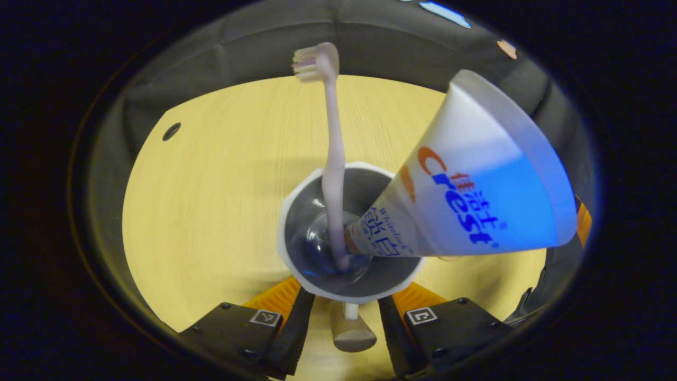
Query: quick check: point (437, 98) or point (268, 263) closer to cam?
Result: point (268, 263)
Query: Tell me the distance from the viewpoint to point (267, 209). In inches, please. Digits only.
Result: 7.1
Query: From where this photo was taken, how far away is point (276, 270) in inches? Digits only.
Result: 6.2
